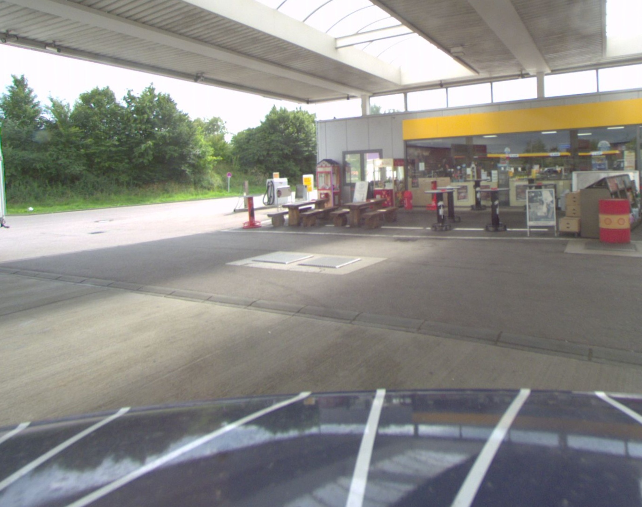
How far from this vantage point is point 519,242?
9.80 metres

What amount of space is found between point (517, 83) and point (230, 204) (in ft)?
64.5

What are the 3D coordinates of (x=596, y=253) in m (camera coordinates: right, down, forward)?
(5.48, 0.06, 7.94)

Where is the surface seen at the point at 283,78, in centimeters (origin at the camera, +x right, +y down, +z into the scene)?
(-122, -569, 1352)

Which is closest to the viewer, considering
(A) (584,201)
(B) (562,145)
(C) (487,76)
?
(A) (584,201)

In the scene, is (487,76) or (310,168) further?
(310,168)

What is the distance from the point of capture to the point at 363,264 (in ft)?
27.2

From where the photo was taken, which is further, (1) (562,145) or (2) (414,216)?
(1) (562,145)

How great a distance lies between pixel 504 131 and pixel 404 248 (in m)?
7.39

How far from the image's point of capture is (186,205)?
28158mm

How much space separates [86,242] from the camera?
49.4 feet

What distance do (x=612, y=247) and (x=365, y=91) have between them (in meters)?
11.4

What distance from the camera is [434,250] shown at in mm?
9596

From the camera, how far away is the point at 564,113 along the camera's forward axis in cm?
1286

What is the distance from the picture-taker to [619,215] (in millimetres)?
7807

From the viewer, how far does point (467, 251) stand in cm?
910

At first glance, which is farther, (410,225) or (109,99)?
(109,99)

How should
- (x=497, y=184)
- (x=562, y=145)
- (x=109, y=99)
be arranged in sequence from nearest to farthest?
(x=497, y=184) → (x=562, y=145) → (x=109, y=99)

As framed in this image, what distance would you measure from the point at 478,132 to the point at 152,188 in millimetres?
26183

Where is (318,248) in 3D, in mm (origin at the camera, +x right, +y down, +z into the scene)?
(-5, -142, 10680)

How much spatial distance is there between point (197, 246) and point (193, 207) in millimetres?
15728

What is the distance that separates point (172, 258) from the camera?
10639 mm

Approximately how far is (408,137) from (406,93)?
1949mm
